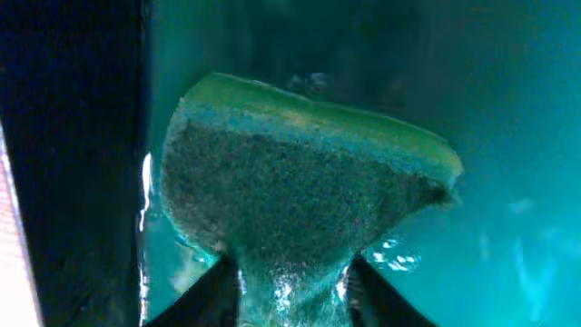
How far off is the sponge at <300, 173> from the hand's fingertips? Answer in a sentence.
From the fingertips, the distance to the sponge at <300, 173> comes to 1.5 in.

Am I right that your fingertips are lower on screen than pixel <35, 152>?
Yes.

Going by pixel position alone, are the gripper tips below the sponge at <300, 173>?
Yes.

